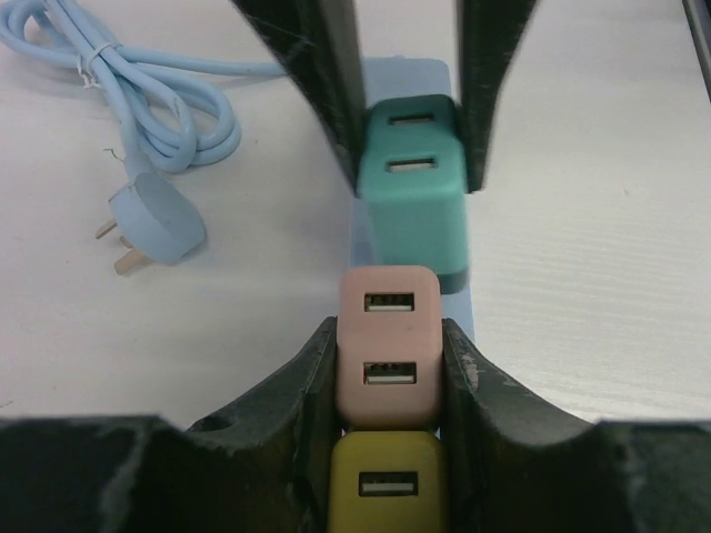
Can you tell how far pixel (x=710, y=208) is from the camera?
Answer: approximately 8.2 in
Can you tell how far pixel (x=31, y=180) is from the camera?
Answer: approximately 10.0 in
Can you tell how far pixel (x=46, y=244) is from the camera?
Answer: approximately 9.1 in
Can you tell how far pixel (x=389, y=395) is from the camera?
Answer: approximately 4.3 in
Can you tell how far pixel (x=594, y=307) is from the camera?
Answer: approximately 7.5 in
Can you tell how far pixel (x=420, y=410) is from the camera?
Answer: approximately 4.2 in
